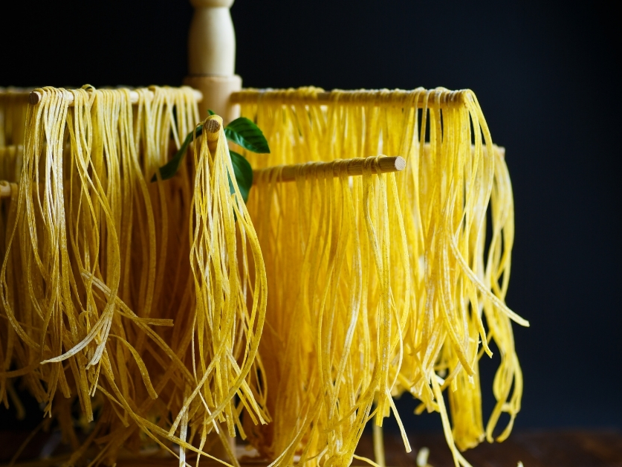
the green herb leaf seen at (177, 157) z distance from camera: 81.7 cm
